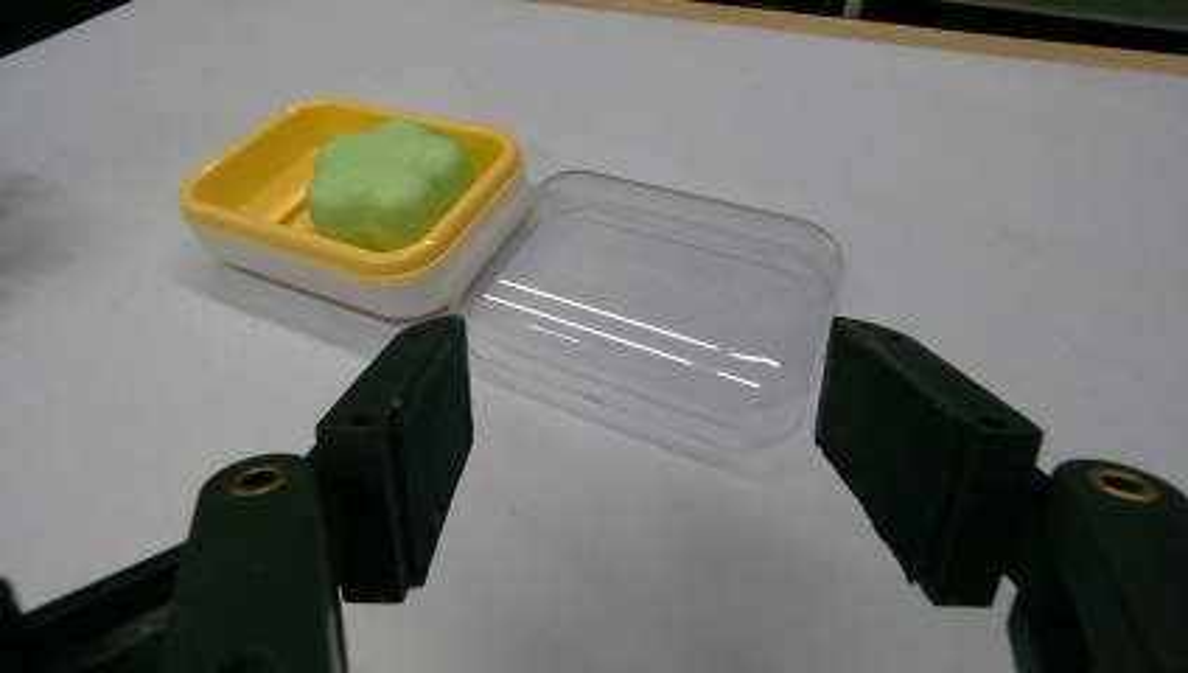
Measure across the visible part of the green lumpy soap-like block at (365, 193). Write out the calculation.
True size ≈ 6.4 cm
Opposite edges: (308, 210), (469, 163)
Size in pixels = √((469 − 308)² + (210 − 163)²) = 168 px
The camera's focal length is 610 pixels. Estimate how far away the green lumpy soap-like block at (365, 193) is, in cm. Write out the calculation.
Depth = focal length × true size / size in pixels = 610 × 6.4 / 168 = 23.2 cm
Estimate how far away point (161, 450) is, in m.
0.210
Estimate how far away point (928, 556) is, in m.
0.075
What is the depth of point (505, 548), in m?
0.179
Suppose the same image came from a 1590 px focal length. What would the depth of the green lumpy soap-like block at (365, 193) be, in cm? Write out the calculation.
Depth = focal length × true size / size in pixels = 1590 × 6.4 / 168 = 60.6 cm
